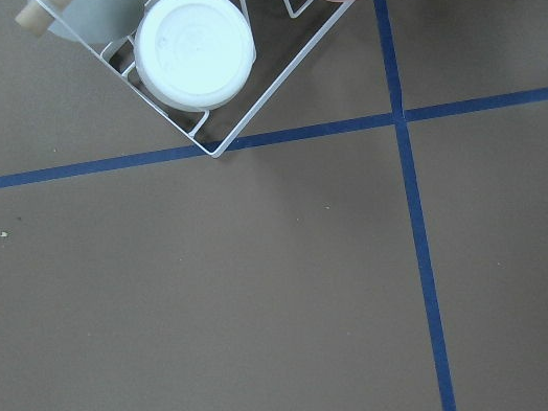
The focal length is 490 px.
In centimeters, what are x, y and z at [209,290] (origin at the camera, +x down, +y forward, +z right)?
(6.9, 39.4, -5.2)

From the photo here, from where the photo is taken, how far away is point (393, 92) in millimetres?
392

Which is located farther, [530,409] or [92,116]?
[92,116]

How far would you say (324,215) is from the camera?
1.279ft

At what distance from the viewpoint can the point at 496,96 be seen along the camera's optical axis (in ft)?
1.26

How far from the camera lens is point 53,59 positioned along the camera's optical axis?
423 millimetres

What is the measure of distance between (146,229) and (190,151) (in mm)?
75

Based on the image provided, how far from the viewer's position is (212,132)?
403 mm

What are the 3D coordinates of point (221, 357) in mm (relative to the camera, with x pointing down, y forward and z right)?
(121, 389, -42)

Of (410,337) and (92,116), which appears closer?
(410,337)

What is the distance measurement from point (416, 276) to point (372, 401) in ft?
0.33

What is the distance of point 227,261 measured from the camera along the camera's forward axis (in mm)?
394

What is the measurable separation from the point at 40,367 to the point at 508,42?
0.46 meters

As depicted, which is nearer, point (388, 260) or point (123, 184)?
point (388, 260)

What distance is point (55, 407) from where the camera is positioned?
399 mm

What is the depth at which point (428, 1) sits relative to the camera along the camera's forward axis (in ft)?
1.29

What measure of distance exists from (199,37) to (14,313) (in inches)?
11.88

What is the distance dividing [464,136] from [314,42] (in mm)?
142

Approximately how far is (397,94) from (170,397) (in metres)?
0.30

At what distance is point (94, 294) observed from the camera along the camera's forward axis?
40.3 cm

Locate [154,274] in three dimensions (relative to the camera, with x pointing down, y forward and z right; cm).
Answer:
(5.7, 39.9, -9.8)
